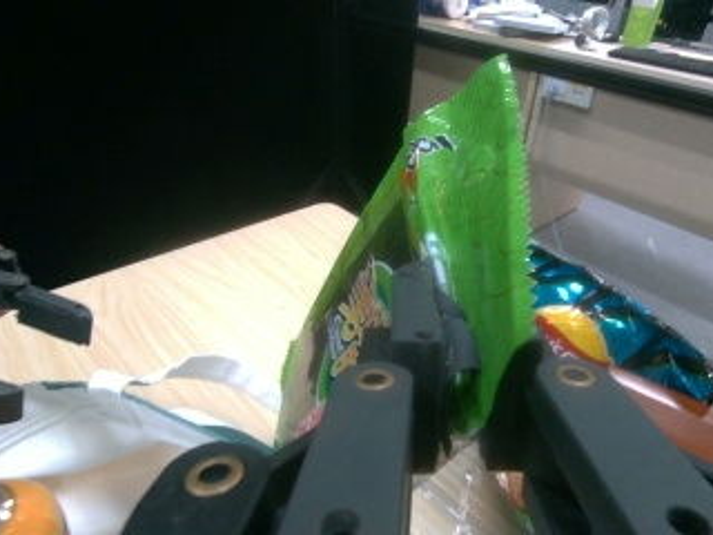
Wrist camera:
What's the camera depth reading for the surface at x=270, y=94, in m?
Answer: 1.42
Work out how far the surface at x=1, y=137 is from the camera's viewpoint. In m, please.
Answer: 1.09
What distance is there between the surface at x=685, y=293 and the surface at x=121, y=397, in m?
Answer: 1.86
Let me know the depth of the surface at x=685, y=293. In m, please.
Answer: 1.61
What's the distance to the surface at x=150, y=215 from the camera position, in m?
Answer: 1.35
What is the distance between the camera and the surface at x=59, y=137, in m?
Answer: 1.15
